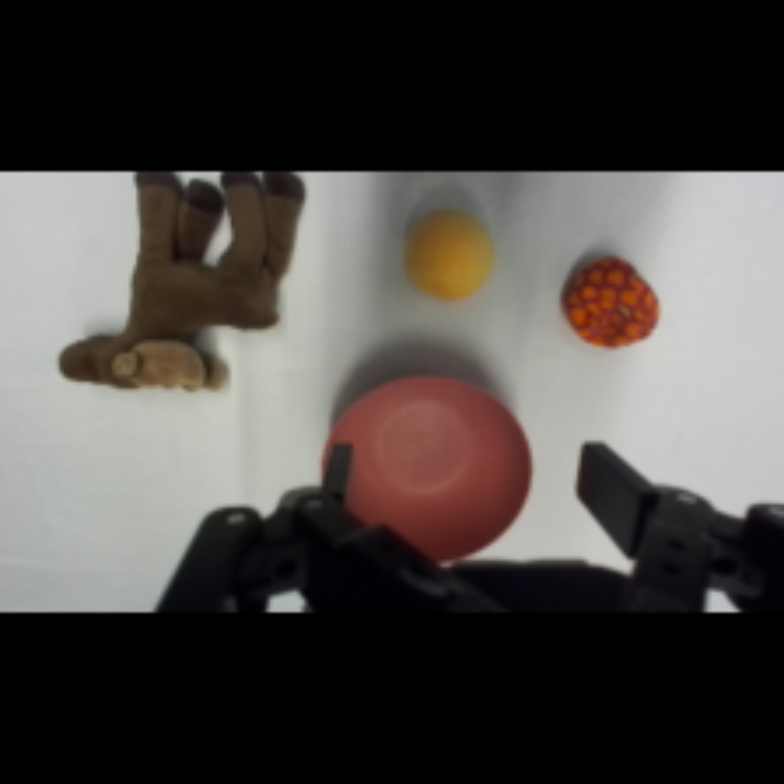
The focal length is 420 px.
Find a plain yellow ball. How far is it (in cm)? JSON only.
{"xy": [449, 253], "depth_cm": 30.3}
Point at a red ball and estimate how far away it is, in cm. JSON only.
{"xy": [610, 302], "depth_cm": 32.2}
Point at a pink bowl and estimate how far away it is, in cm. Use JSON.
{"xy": [428, 463], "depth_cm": 41.3}
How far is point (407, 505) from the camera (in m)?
0.42
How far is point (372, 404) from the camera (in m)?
0.36
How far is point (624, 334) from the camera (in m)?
0.33
